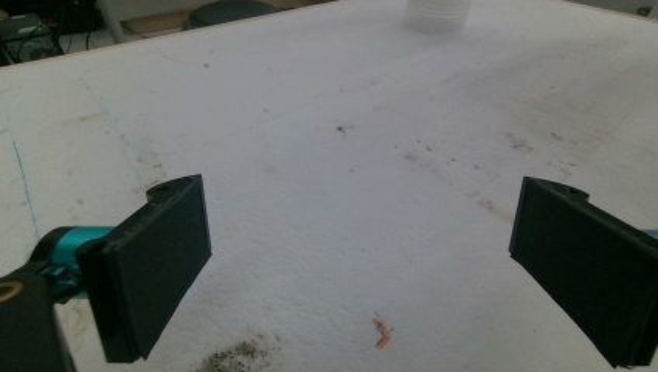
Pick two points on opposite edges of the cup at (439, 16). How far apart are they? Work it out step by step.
Real size ≈ 6.6 cm
Opposite edges: (405, 16), (466, 16)
Size in pixels = 466 - 405 = 61 px
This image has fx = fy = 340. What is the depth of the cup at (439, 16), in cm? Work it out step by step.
Distance from the camera = focal length × real size / size in pixels = 340 × 6.6 / 61 = 36.8 cm
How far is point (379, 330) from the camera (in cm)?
12.6
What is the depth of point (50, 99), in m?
0.250
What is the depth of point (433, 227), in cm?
16.5
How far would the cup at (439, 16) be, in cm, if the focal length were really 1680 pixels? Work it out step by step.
Distance from the camera = focal length × real size / size in pixels = 1680 × 6.6 / 61 = 181.8 cm
